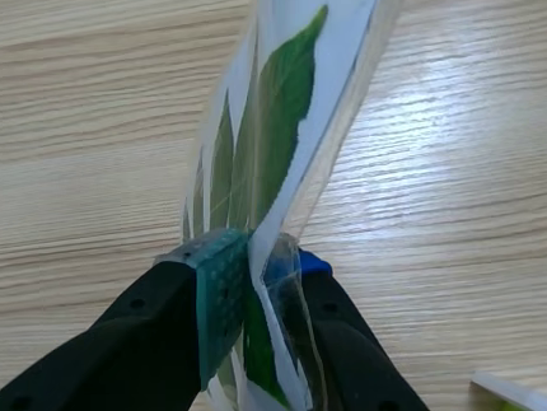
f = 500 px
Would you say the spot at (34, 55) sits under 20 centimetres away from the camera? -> no
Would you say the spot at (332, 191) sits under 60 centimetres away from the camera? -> yes
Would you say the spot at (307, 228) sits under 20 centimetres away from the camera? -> no
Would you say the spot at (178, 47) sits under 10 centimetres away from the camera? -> no
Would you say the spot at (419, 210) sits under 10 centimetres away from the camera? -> no
